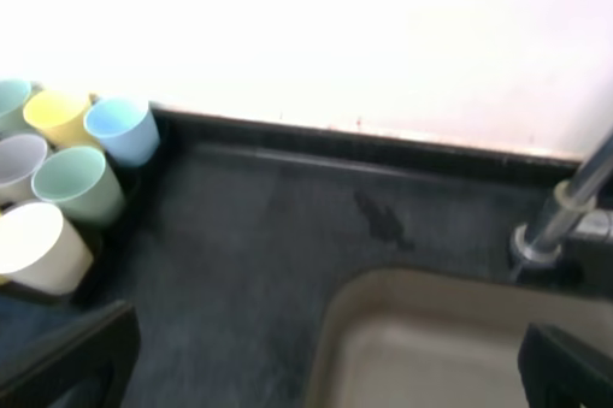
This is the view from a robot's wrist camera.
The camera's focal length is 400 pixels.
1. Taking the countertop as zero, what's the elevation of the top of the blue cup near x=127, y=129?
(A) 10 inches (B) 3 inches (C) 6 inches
B
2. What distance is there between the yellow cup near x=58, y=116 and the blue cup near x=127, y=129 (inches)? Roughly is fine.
3 inches
